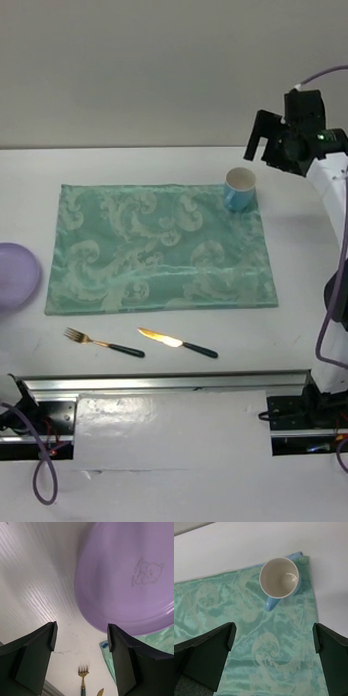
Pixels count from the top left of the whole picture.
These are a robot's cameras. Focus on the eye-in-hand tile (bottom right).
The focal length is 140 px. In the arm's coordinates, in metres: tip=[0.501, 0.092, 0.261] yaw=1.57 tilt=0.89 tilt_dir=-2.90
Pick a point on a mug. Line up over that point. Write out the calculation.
Mug: at (279, 577)
Where the gripper would land: (303, 613)
Offset right in the image ≈ -0.060 m
Offset up in the image ≈ 0.094 m
Image right, in the arm's axes = (cos(yaw), sin(yaw)) = (cos(1.57), sin(1.57)) = (0.001, 1.000)
Image up, in the arm's axes = (-sin(yaw), cos(yaw)) = (-1.000, 0.001)
Move = offset right × image right + offset up × image up = -0.060 × (0.001, 1.000) + 0.094 × (-1.000, 0.001) = (-0.094, -0.060) m
Target = tip + move = (0.501, 0.092) + (-0.094, -0.060) = (0.407, 0.032) m
Distance to move = √((-0.094)² + (-0.060)²) = 0.112 m
Lined up before the move (within 0.02 m)? 0.112 ≥ 0.02, so no
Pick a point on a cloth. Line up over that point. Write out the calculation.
Cloth: at (269, 659)
Where the gripper would land: (303, 613)
Offset right in the image ≈ -0.097 m
Offset up in the image ≈ -0.134 m
Image right, in the arm's axes = (cos(yaw), sin(yaw)) = (cos(1.57), sin(1.57)) = (0.001, 1.000)
Image up, in the arm's axes = (-sin(yaw), cos(yaw)) = (-1.000, 0.001)
Move = offset right × image right + offset up × image up = -0.097 × (0.001, 1.000) + (-0.134) × (-1.000, 0.001) = (0.134, -0.097) m
Target = tip + move = (0.501, 0.092) + (0.134, -0.097) = (0.635, -0.005) m
Distance to move = √(0.134² + (-0.097)²) = 0.165 m
Lined up before the move (within 0.02 m)? 0.165 ≥ 0.02, so no
